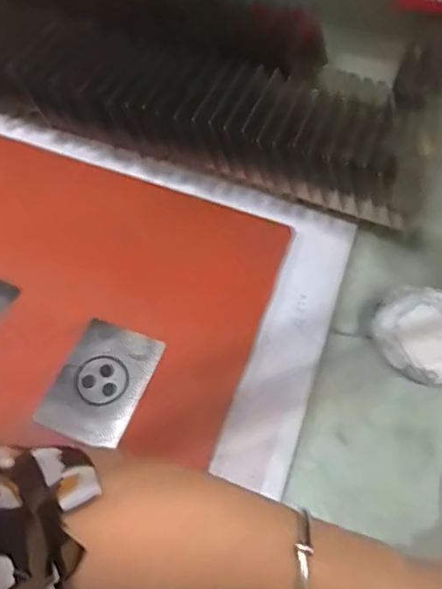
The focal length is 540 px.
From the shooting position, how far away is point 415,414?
1.334 feet

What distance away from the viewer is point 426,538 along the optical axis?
363mm

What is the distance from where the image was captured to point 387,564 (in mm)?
288

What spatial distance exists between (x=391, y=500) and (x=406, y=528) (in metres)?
0.02

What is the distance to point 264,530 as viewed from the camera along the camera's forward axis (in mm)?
276

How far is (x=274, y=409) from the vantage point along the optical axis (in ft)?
1.32

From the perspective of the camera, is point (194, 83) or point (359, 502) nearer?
point (359, 502)

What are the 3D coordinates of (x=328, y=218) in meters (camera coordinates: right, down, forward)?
(0.100, -0.071, 0.499)

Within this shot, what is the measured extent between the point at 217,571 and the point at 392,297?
271 millimetres

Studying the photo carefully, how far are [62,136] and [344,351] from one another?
0.35 meters

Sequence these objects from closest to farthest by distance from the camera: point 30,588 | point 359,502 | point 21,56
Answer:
point 30,588 → point 359,502 → point 21,56

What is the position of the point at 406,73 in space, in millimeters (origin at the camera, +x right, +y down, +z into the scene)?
(163, -194, 464)

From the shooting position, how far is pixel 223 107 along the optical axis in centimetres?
42.6

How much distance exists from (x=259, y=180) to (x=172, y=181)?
0.301 ft

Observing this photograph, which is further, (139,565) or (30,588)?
(139,565)

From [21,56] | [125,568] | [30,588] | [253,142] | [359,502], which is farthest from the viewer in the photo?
[21,56]

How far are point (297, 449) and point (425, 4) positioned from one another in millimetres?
605

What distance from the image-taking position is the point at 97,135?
0.53 m

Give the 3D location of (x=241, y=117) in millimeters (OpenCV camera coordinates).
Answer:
(16, -142, 422)

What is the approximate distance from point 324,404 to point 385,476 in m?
0.06

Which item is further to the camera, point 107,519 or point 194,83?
point 194,83

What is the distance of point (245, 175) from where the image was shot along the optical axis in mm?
471

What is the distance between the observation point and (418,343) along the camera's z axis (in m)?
0.43
